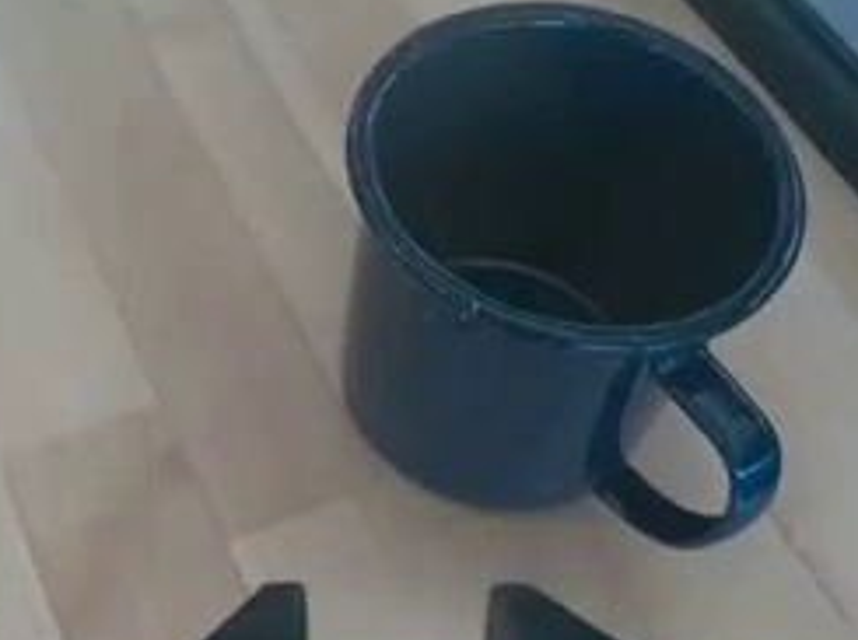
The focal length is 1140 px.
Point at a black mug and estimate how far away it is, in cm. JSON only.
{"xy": [569, 159], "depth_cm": 30.4}
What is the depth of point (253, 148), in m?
0.37
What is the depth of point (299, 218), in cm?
35.5
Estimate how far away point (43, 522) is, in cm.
29.9
